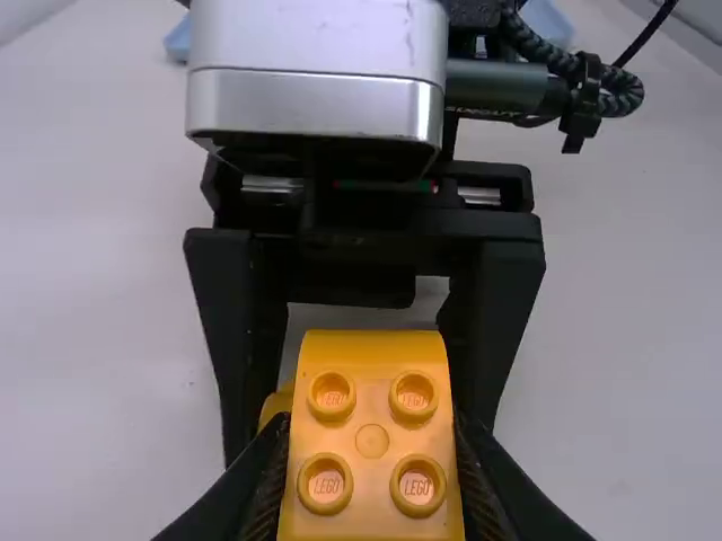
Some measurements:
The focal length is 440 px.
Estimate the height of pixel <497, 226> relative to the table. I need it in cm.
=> 7.6
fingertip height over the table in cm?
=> 6.3
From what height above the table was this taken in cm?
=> 15.5
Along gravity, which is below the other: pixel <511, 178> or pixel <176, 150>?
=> pixel <176, 150>
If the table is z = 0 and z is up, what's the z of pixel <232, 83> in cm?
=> 12.6
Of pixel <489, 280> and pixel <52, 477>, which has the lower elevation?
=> pixel <52, 477>
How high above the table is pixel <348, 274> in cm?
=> 4.2
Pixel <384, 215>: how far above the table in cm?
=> 7.8
